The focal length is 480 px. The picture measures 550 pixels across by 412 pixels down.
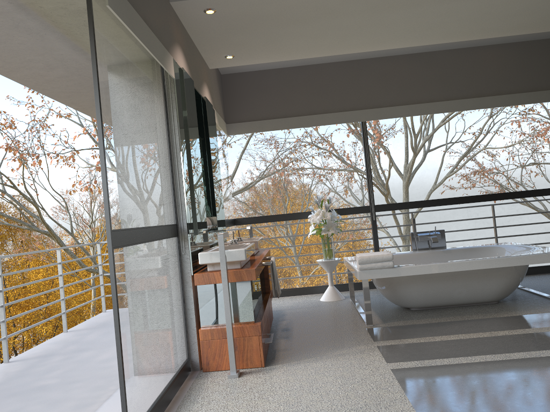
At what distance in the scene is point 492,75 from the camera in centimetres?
614

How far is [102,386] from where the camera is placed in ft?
10.9

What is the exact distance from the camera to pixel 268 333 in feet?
12.6

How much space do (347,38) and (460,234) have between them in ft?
13.8

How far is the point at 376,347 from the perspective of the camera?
363cm

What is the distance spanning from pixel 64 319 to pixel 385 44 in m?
4.64

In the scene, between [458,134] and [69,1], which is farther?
[458,134]

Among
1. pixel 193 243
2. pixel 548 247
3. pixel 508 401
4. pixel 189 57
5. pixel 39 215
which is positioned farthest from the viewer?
pixel 39 215

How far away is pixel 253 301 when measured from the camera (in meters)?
3.56

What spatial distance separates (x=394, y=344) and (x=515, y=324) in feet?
3.48

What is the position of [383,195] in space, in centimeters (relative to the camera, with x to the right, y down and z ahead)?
(412, -24, 1803)

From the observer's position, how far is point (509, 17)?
468 cm

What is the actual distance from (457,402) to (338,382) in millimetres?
735

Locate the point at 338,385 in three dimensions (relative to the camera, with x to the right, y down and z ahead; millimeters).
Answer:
(386, 1130, 2911)

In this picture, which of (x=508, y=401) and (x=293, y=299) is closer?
(x=508, y=401)

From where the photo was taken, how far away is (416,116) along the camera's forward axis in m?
8.05

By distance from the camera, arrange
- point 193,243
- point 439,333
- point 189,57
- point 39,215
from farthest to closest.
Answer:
1. point 39,215
2. point 189,57
3. point 439,333
4. point 193,243

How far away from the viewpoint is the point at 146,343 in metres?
4.33

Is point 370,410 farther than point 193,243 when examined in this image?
No

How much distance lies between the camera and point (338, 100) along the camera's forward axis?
6.22 meters

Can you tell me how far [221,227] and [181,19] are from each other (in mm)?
2006

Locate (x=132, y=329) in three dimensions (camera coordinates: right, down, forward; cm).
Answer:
(-137, 123, 456)

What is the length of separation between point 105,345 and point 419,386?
9.93ft
